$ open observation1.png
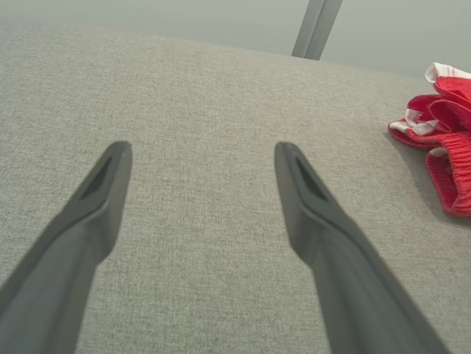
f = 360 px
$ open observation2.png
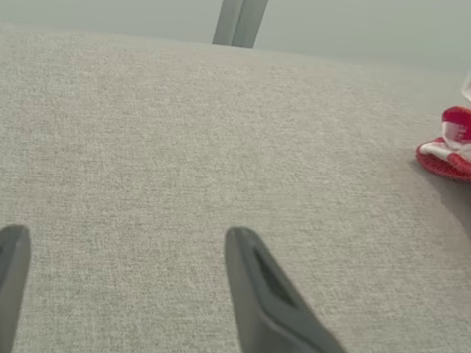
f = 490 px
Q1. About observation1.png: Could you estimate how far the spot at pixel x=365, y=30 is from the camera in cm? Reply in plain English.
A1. From where the picture was taken, the spot at pixel x=365, y=30 is about 77.3cm away.

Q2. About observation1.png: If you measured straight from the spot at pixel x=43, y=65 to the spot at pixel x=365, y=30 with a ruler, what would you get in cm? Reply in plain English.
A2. A straight line from the spot at pixel x=43, y=65 to the spot at pixel x=365, y=30 would be 68.9cm long.

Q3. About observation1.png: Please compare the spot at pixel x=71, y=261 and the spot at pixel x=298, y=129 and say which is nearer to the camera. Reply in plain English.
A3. Of the spot at pixel x=71, y=261 and the spot at pixel x=298, y=129, the shallower in depth is the spot at pixel x=71, y=261.

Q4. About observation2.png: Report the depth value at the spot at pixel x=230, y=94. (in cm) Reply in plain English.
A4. The distance between the camera and the spot at pixel x=230, y=94 comes out to 33.3cm.

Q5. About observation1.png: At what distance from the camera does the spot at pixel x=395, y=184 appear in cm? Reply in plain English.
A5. The estimated depth of the spot at pixel x=395, y=184 from the camera is 29.5cm.

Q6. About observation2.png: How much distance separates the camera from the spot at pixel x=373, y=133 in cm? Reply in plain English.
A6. The distance between the lens and the spot at pixel x=373, y=133 is 34.0cm.

